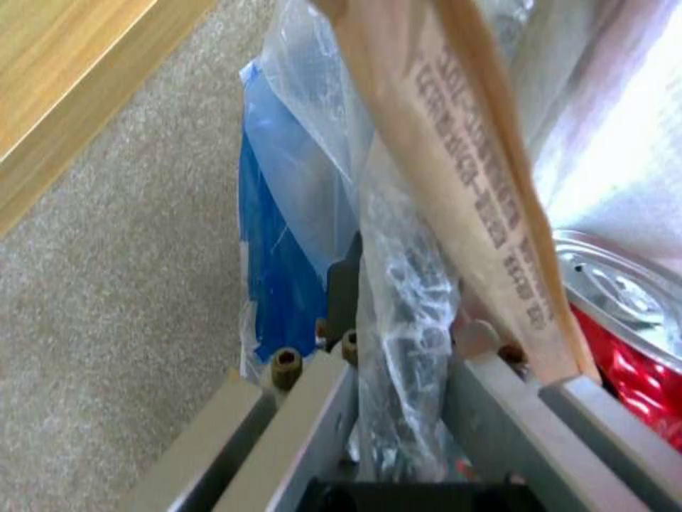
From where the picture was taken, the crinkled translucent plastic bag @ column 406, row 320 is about nine centimetres away.
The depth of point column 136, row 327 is thirty-three centimetres.
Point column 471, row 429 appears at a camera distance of nine centimetres.
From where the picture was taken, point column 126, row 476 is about thirty-two centimetres away.
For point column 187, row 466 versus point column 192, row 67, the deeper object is point column 192, row 67.
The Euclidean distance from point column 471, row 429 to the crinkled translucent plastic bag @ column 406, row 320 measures three centimetres.
